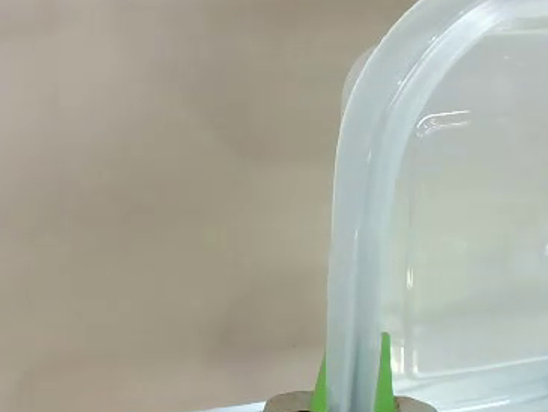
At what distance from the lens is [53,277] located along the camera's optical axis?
0.322 metres

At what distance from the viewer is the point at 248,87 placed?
29.5 centimetres

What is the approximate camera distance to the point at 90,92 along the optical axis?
0.936ft

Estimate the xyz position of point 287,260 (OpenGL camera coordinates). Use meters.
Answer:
(0.008, -0.034, -0.337)

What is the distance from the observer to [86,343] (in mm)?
342

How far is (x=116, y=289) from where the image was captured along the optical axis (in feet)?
1.083

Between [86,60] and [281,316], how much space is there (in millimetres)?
199

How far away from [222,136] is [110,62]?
0.247 ft

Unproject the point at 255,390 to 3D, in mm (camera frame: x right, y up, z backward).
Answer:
(-14, -130, -371)

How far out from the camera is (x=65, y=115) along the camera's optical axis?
0.945 feet

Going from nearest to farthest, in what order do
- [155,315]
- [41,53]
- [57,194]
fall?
[41,53] < [57,194] < [155,315]

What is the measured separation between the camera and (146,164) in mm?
304

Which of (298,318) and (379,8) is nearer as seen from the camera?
(379,8)

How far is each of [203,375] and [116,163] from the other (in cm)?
15.8

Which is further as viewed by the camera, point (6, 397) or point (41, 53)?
point (6, 397)

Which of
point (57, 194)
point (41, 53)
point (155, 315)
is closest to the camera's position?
point (41, 53)

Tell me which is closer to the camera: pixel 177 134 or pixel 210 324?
pixel 177 134

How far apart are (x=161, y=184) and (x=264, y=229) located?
6.7 cm

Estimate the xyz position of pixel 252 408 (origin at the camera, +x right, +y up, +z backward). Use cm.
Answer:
(-1.7, -14.6, -37.7)

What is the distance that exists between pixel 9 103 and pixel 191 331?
0.182 meters

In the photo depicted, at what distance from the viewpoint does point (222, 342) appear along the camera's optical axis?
35.3 cm

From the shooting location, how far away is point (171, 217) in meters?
0.318

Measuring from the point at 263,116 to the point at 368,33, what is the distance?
0.245 feet
